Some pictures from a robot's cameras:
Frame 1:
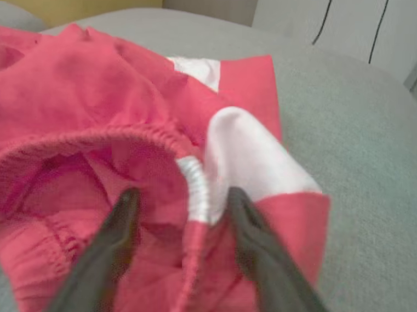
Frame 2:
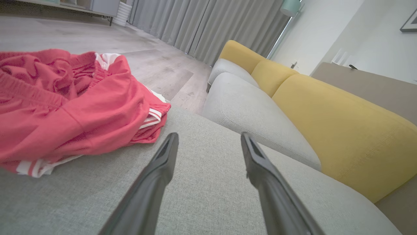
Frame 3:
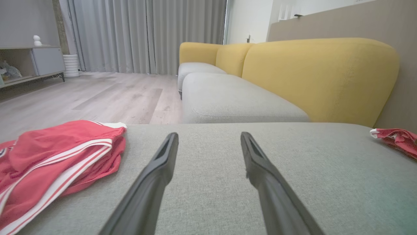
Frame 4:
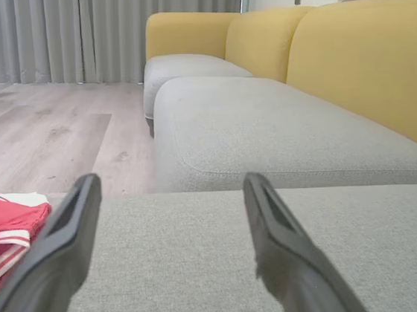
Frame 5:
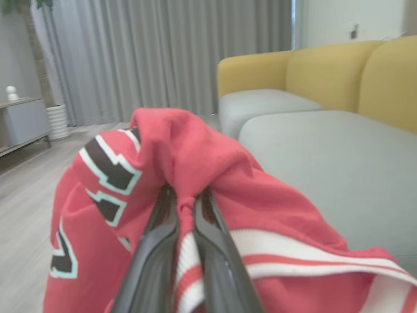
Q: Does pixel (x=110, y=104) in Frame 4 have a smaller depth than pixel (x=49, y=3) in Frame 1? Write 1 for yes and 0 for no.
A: 0
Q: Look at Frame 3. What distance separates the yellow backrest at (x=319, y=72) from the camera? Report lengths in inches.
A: ~28.9in
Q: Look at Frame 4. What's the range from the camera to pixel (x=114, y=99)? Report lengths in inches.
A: ~111.8in
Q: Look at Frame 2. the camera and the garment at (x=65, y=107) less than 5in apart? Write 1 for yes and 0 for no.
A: 0
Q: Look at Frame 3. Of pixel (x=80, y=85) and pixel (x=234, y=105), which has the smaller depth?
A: pixel (x=234, y=105)
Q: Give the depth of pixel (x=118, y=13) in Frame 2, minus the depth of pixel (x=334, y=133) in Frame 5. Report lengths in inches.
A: 59.8in
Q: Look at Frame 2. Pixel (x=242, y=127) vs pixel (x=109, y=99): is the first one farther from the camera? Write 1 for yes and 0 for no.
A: 1
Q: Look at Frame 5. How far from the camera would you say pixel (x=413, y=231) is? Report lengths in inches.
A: ~18.3in
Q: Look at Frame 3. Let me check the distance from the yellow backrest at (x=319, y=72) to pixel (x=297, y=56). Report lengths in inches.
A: ~8.0in
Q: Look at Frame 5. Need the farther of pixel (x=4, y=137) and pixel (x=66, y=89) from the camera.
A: pixel (x=66, y=89)
